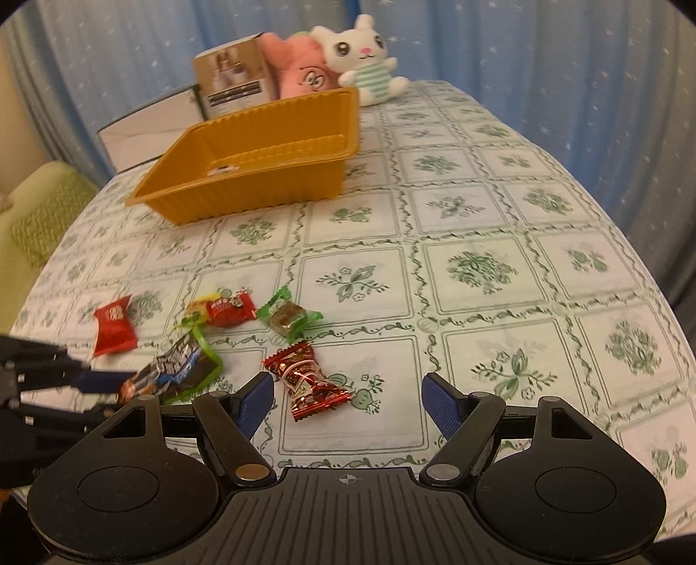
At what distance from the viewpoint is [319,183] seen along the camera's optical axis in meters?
0.296

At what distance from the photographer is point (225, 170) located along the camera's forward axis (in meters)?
0.370

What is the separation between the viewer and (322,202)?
0.318 m

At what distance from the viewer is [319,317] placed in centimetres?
21.4

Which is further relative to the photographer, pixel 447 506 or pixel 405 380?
pixel 405 380

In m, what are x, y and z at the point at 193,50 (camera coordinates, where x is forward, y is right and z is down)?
(0.651, -0.444, -0.726)

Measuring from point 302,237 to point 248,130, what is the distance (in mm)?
250

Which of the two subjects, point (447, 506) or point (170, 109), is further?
point (170, 109)

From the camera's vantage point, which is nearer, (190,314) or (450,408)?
(450,408)

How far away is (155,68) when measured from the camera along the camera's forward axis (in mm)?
687

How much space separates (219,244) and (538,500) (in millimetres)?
321

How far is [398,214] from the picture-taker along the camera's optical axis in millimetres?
286

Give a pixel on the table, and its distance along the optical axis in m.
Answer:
(500,208), 0.271 m

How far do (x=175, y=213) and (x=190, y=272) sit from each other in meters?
0.097

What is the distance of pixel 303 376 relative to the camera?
0.590 ft

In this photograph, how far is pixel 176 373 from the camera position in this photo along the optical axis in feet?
0.619

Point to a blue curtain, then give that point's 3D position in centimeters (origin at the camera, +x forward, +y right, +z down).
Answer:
(522,52), at (51.7, 41.6, -59.2)

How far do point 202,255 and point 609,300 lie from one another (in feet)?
1.186

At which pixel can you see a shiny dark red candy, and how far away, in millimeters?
(306,380), 178 millimeters

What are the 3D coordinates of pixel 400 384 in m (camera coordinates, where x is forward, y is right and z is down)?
(0.183, 0.031, 0.049)
